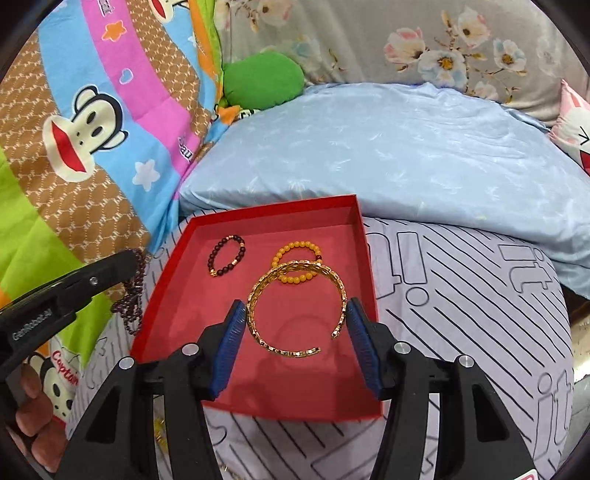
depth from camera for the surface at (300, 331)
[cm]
Roughly 21.8 cm from the viewpoint.
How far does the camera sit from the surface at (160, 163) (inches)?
Estimated at 14.9 in.
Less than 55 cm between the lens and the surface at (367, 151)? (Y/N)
Y
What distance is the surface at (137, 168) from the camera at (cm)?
The surface at (137, 168) sits about 33.1 cm away.
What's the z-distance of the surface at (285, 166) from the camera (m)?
Estimated at 0.380 m.
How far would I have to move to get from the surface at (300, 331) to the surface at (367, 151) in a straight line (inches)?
Estimated: 12.8 in.
